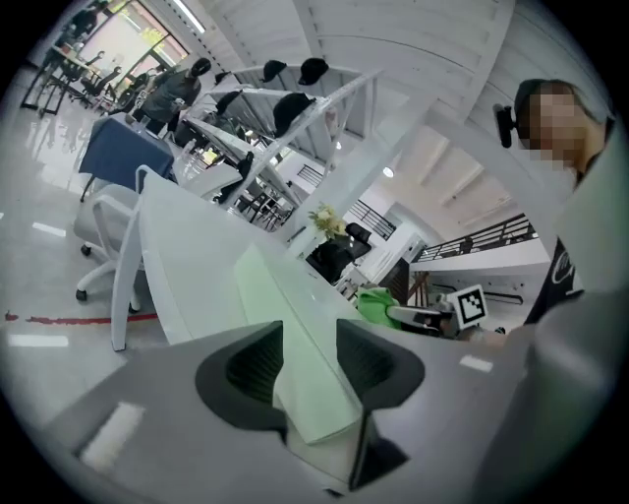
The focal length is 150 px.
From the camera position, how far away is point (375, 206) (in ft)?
21.109

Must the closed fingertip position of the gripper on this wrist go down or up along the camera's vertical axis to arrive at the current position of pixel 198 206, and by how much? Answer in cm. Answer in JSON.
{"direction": "up", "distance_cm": 16.2}

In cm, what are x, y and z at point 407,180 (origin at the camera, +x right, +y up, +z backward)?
(400.3, 284.2, -516.2)

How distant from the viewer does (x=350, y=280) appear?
2904 millimetres

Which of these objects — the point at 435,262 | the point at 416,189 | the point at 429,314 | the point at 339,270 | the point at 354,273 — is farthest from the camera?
the point at 416,189

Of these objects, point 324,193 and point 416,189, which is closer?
point 324,193

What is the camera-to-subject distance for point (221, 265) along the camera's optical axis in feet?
0.692

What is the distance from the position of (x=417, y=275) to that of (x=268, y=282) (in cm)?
629.5

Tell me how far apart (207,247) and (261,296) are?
14.7cm

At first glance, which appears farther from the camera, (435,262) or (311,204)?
(435,262)

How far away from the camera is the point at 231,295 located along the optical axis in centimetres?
17.3

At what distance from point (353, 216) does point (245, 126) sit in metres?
6.106

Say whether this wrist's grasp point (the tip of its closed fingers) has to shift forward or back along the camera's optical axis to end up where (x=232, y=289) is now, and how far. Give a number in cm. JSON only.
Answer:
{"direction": "forward", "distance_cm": 7.4}

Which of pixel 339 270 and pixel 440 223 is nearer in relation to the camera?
pixel 339 270

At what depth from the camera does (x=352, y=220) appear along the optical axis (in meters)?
6.837

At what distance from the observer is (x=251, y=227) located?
54.8 centimetres

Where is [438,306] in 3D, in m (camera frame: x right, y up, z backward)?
(0.258, -0.115, -0.232)

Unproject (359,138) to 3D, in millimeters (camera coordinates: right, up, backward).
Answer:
(441, 1003, -1119)

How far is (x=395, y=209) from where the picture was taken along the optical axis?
5.984 m

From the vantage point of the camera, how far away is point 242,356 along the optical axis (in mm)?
64

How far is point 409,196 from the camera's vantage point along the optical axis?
5.262 meters

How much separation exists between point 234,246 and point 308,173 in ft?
25.301

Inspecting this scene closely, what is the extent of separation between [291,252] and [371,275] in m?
2.742

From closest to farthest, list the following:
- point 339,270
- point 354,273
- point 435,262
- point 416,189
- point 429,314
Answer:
point 429,314
point 339,270
point 354,273
point 435,262
point 416,189

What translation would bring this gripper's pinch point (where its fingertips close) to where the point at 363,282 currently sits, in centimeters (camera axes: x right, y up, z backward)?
(101.0, -57.6, -262.2)

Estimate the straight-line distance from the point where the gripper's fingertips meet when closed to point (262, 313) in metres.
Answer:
0.068

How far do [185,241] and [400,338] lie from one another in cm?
26.9
